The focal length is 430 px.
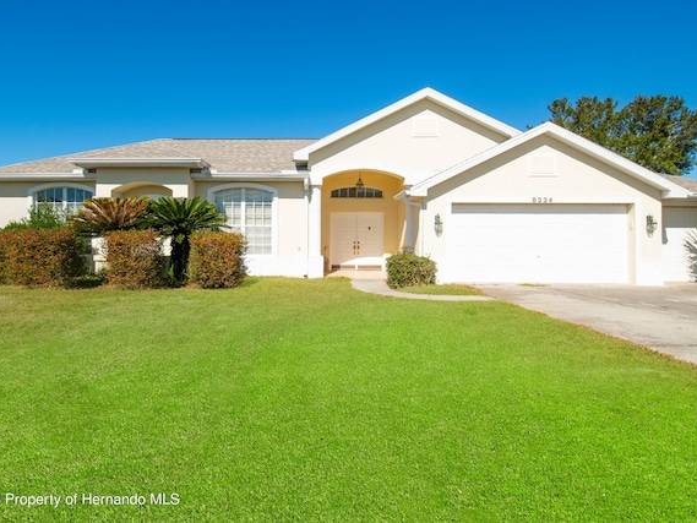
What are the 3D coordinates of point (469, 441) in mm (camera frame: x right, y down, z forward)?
(947, 1406, 3337)

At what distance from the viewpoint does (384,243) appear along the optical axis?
65.0 feet

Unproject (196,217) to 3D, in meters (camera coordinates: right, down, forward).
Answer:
(-4.68, -1.36, 13.17)

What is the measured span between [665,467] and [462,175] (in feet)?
39.5

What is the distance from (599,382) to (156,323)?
690 cm

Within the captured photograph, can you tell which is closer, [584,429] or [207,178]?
[584,429]

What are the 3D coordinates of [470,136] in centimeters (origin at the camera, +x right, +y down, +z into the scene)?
(477, -487, 1665)

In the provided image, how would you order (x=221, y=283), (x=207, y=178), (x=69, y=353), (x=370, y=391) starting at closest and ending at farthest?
(x=370, y=391) → (x=69, y=353) → (x=221, y=283) → (x=207, y=178)

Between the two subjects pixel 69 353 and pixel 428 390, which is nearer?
pixel 428 390

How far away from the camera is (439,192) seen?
14098 millimetres

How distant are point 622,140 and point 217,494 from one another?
4711 centimetres

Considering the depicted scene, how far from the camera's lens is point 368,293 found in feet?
38.8

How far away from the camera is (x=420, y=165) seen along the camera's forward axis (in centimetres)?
1652

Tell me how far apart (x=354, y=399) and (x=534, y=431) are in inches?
63.2

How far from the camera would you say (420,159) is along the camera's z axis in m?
16.5

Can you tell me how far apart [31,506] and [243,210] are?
1463 cm

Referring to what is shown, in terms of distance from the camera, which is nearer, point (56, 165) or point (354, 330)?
point (354, 330)

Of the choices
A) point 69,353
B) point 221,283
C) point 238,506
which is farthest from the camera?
point 221,283

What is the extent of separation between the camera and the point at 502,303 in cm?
1000

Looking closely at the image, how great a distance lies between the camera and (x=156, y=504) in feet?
8.61

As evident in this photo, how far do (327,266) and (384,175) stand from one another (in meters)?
4.82

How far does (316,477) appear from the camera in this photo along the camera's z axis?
287cm

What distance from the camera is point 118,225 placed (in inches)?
499
